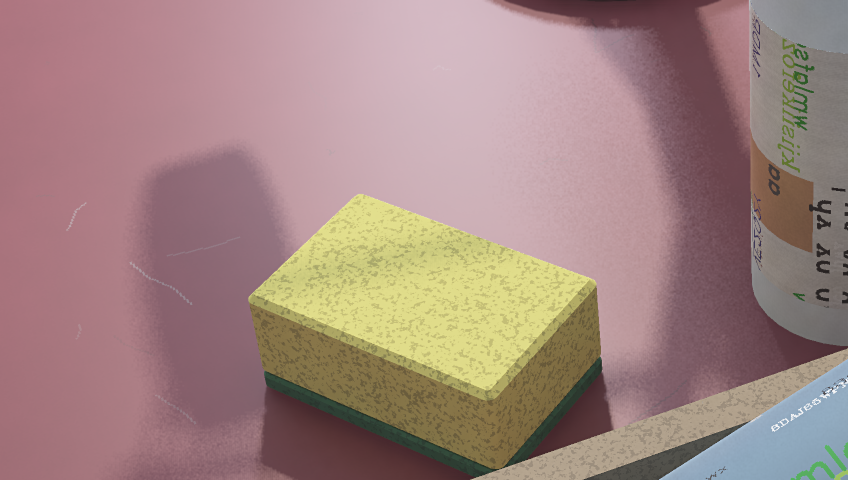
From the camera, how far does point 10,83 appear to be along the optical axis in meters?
0.808

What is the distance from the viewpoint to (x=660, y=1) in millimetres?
805

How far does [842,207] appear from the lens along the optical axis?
62.0 cm

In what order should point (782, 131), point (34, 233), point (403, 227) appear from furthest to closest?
1. point (34, 233)
2. point (403, 227)
3. point (782, 131)

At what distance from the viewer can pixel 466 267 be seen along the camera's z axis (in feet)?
2.110

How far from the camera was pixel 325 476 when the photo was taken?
63.6 cm

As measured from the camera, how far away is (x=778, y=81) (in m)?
0.606

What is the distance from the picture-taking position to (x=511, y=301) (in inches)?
24.78

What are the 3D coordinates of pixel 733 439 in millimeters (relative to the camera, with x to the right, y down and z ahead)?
(58, 38, 407)

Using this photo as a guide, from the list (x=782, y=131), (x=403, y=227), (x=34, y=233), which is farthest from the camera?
(x=34, y=233)

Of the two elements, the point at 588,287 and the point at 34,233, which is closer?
the point at 588,287

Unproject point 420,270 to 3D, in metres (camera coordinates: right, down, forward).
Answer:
(-0.001, 0.009, 0.644)

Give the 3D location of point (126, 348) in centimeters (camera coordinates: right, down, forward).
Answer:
(-9.5, 3.5, 68.8)

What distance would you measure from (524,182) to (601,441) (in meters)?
0.271

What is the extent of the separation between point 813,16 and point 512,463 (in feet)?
0.506

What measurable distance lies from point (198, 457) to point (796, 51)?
8.40 inches

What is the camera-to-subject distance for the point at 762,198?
64.2 centimetres

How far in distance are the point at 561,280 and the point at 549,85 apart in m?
0.153

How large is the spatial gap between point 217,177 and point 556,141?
11.9cm

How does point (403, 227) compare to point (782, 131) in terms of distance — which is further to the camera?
point (403, 227)

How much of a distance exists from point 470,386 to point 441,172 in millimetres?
150

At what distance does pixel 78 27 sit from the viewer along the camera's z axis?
0.833m
